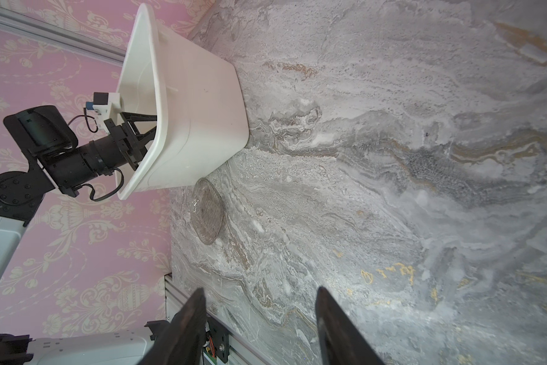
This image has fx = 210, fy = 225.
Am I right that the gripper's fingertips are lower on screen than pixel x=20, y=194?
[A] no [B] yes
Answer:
[B] yes
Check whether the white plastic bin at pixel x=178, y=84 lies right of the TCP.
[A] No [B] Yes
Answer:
[A] No
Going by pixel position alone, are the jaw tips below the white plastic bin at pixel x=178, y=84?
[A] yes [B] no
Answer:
[A] yes
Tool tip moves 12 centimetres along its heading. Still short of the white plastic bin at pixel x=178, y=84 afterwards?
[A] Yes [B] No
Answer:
[A] Yes
